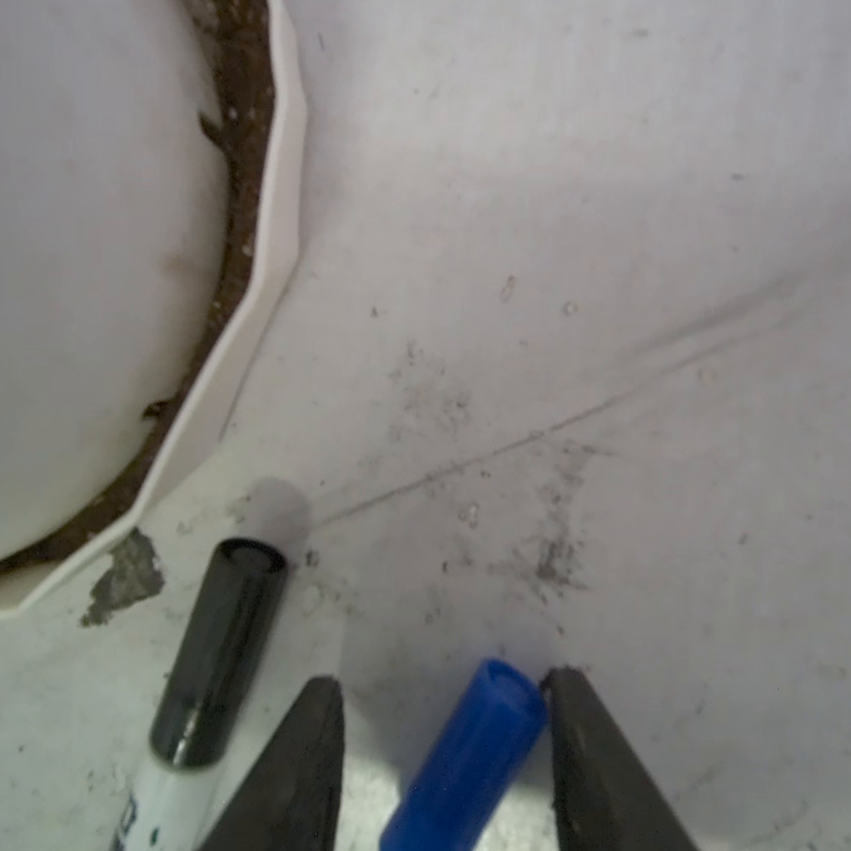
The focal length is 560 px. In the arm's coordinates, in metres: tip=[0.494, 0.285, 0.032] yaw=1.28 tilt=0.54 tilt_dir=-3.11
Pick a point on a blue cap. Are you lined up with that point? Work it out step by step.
Blue cap: pixel (462, 781)
Where the gripper would land: (439, 684)
Offset right in the image ≈ 0.005 m
Offset up in the image ≈ -0.010 m
Image right, in the arm's axes = (cos(yaw), sin(yaw)) = (cos(1.28), sin(1.28)) = (0.287, 0.958)
Image up, in the arm's axes = (-sin(yaw), cos(yaw)) = (-0.958, 0.287)
Move = offset right × image right + offset up × image up = 0.005 × (0.287, 0.958) + (-0.010) × (-0.958, 0.287) = (0.011, 0.002) m
Goal = tip + move = (0.494, 0.285) + (0.011, 0.002) = (0.505, 0.287) m
Length of the move = √(0.011² + 0.002²) = 0.011 m
Lined up (within 0.02 m)? 0.011 < 0.02, so yes
